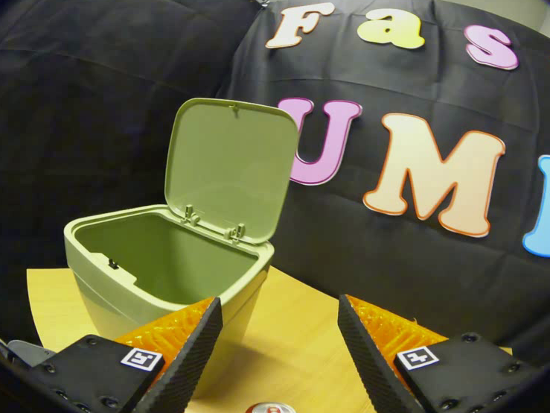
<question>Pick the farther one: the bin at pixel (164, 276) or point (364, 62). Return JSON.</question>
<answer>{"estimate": "point (364, 62)"}</answer>
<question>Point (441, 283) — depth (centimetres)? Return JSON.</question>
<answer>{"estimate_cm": 49.7}</answer>
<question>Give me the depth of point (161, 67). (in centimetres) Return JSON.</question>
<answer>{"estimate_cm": 72.1}</answer>
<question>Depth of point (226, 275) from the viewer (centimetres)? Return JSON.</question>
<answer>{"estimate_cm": 35.7}</answer>
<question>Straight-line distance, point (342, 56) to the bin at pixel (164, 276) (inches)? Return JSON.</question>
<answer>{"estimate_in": 36.7}</answer>
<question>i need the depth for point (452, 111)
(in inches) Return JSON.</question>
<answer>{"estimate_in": 18.3}</answer>
